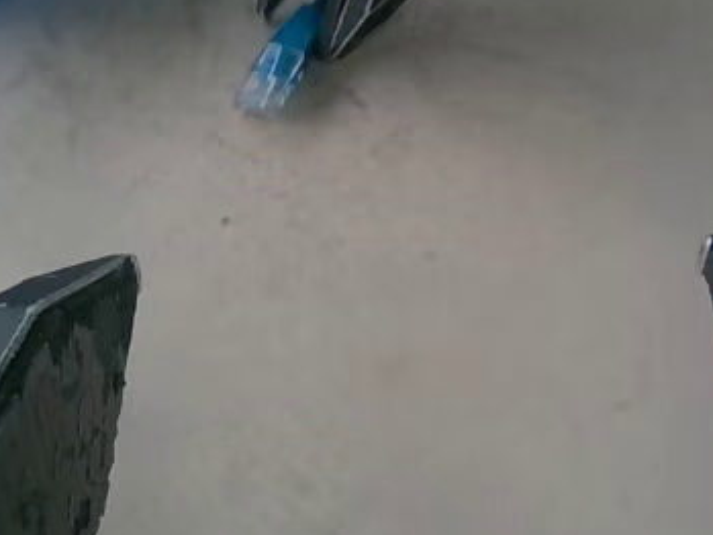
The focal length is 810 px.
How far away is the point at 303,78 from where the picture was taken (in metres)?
0.195

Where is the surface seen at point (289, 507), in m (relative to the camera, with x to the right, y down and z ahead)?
(-0.012, 0.041, 0.140)

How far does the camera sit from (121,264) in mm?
94

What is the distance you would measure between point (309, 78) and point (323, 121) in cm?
1.4

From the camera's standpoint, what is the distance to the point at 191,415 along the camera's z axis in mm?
147

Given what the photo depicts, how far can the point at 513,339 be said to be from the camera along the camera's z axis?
0.162 metres

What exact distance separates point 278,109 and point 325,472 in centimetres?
8.8

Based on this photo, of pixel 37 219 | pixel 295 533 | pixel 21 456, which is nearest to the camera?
pixel 21 456

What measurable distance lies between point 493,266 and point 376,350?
0.032 metres

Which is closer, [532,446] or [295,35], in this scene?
[532,446]

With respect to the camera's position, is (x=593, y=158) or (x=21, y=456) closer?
(x=21, y=456)

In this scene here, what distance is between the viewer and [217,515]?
0.454ft

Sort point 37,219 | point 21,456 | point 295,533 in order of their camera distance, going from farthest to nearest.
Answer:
point 37,219
point 295,533
point 21,456

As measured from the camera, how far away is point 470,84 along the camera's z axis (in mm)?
198

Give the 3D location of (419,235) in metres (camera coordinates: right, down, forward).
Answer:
(0.014, -0.007, 0.174)

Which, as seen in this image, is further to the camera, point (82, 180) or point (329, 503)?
point (82, 180)

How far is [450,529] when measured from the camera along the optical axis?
0.462 ft

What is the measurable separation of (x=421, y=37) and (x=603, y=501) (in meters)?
0.121

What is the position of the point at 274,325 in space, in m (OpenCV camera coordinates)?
(-0.016, 0.011, 0.159)

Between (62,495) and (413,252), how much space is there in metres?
0.106

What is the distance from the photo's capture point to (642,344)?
163 millimetres

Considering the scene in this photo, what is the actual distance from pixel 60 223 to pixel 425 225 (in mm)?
77

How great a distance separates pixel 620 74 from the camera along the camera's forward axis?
20.5cm
